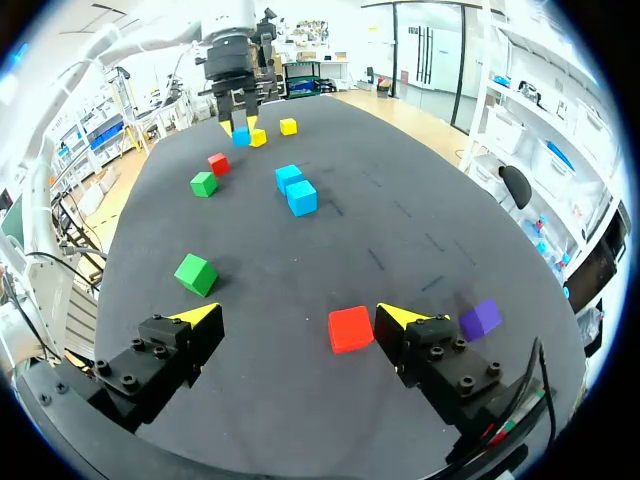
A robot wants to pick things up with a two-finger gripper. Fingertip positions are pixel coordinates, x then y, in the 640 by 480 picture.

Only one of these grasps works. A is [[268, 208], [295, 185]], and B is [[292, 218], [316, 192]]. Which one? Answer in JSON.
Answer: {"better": "B", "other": "slips"}

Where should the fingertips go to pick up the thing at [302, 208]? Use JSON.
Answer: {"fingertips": [[282, 209], [320, 197]]}

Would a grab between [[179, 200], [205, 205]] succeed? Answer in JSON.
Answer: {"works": false, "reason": "misses"}

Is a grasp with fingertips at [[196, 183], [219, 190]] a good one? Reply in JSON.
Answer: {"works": true}

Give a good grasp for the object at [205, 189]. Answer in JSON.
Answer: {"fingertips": [[191, 188], [216, 193]]}

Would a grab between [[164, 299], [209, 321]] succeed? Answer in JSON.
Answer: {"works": false, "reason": "misses"}

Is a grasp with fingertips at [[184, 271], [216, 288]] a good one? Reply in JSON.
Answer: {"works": true}

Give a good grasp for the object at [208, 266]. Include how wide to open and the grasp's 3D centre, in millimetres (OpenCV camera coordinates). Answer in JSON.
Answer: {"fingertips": [[178, 284], [222, 277]], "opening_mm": 56, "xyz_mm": [-116, 51, 204]}

